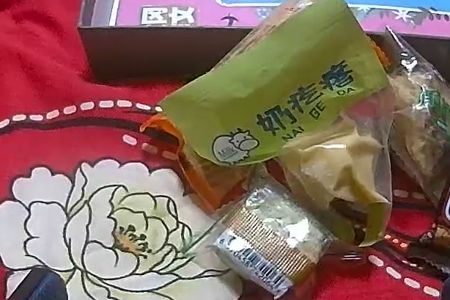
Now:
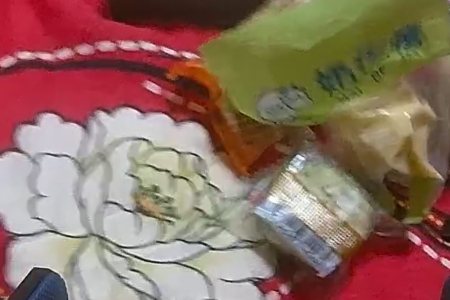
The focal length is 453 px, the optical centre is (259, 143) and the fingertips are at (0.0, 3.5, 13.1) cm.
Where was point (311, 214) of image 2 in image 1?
[262, 243]
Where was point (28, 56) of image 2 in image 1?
[21, 118]
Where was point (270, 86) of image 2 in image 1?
[220, 132]
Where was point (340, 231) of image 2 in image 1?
[291, 257]
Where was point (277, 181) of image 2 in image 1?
[233, 216]
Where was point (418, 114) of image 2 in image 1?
[357, 144]
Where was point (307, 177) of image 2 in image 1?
[260, 210]
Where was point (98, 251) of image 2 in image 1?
[82, 283]
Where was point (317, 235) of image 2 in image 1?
[269, 261]
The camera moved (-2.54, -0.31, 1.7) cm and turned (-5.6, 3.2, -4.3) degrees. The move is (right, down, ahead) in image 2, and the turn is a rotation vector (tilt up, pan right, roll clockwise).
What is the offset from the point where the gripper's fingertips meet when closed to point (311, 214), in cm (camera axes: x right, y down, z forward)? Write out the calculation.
Match in image 1: (262, 243)
Lens distortion: small
With the camera's turn undone = (262, 243) rotated by (5.6, -3.2, 4.3) degrees = (231, 197)
Disparity in x = 231 - 311 = -80 px
Pixels from centre = 231 - 259 = -28 px
Depth = (focal length × move right - pixels from centre × move ahead) / disparity = (453 × (-2.54) - (-28) × 1.7) / (-80) = (-1150.62 - (-47.6)) / (-80) = -1103.02 / (-80) = 13.8 cm
Right of the camera = (x - centre x) × depth / focal length = (311 - 259) × 13.8 / 453 = 1.6 cm
Down from the camera = (y - centre y) × depth / focal length = (214 - 143) × 13.8 / 453 = 2.2 cm
Offset = (right, down, depth) - fingertips = (1.6, 2.2, 13.8) - (0.0, 3.5, 13.1) = (1.6, -1.3, 0.7) cm
Between the fingers? maybe
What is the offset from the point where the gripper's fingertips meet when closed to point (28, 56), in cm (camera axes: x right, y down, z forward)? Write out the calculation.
Match in image 1: (21, 118)
Lens distortion: too large to triangulate
Estimated depth ≈ 16.2 cm
Right of the camera ≈ -9.2 cm
Down from the camera ≈ -3.5 cm
Offset = (right, down, depth) - fingertips = (-9.2, -3.5, 16.2) - (0.0, 3.5, 13.1) = (-9.2, -7.0, 3.1) cm
Between the fingers? no
